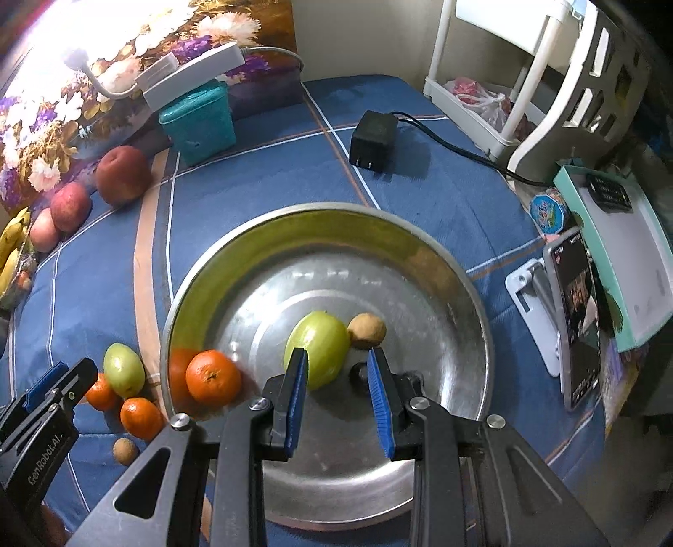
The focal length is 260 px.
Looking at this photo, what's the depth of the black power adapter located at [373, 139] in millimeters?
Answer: Roughly 213 mm.
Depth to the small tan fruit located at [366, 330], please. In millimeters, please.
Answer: 168 mm from the camera.
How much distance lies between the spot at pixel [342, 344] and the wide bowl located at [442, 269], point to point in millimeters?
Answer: 92 mm
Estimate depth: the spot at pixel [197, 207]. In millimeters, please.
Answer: The depth is 227 mm.
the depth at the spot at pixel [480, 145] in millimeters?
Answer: The camera is 325 mm from the spot at pixel [480, 145].
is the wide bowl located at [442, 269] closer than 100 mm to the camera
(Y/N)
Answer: N.
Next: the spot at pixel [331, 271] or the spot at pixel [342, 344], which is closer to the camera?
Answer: Looks like the spot at pixel [342, 344].
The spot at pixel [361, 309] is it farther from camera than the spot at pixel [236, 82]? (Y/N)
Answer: N.
